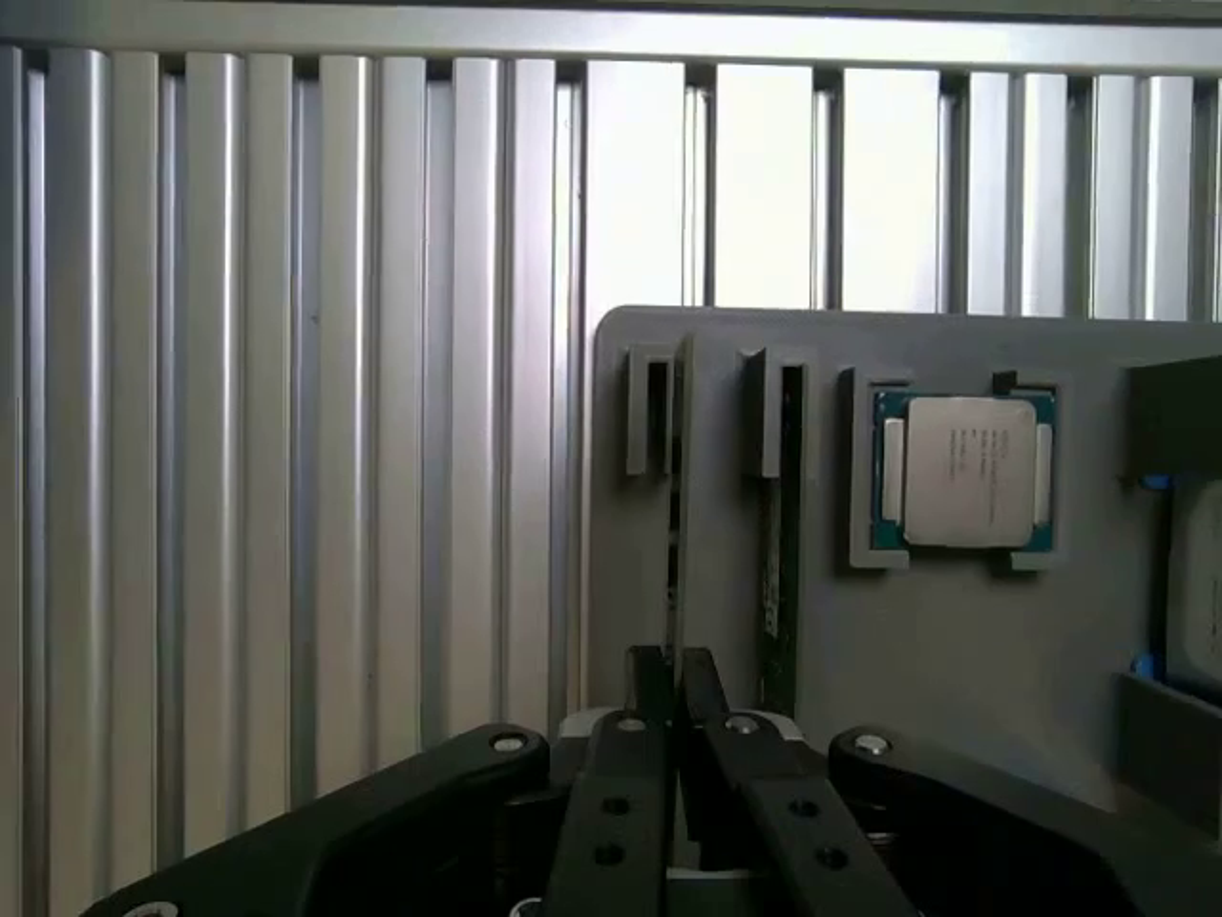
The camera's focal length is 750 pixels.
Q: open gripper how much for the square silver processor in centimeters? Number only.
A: 3.7
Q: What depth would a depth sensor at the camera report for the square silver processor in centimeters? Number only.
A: 21.0
